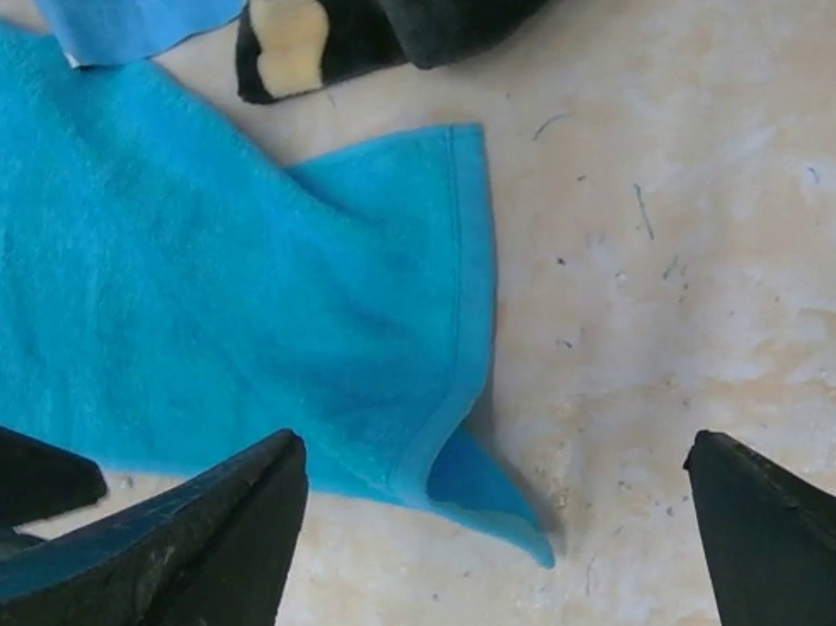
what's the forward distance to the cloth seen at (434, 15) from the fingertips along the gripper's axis 19.0 centimeters
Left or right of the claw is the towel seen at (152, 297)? Left
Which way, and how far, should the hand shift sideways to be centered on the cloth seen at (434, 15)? Left by 2.8 centimeters
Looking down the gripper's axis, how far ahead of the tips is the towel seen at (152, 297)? 16.1 centimeters
